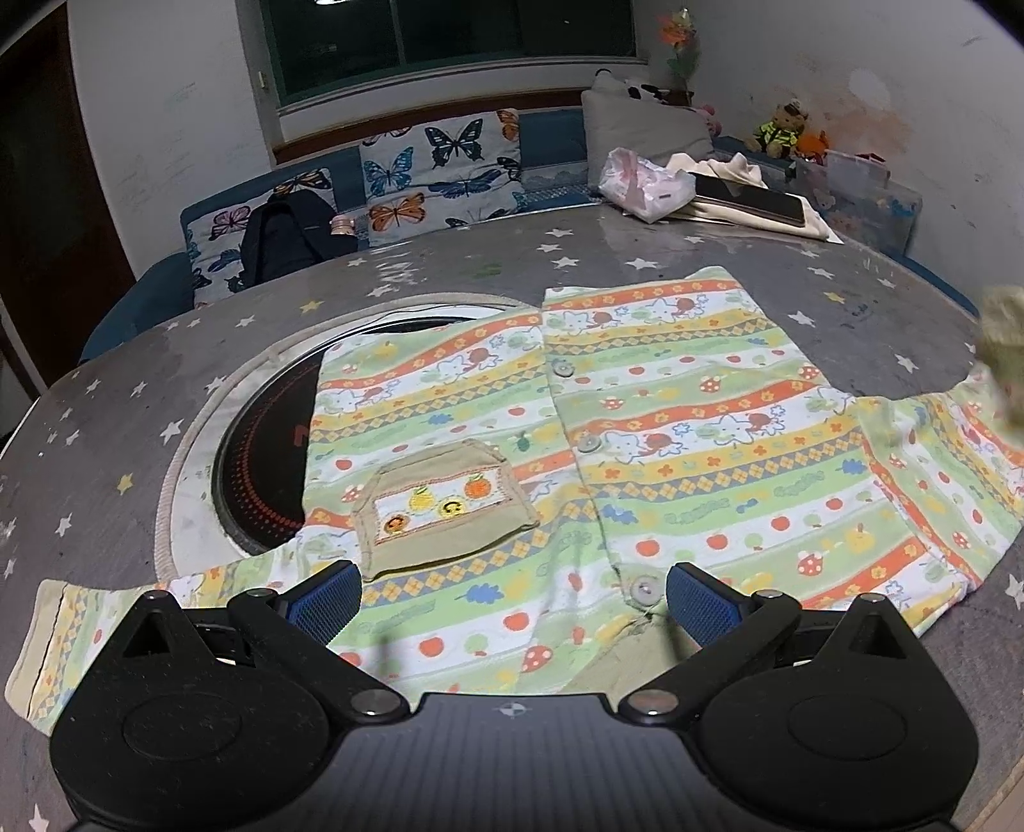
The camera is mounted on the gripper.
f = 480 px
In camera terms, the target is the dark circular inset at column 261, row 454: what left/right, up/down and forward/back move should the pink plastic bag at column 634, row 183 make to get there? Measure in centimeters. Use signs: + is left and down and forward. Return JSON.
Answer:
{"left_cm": 30.8, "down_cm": 31.6, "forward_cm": -19.9}
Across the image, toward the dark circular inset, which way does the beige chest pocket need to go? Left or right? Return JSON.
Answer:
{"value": "left"}
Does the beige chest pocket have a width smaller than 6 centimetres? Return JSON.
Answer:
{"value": false}
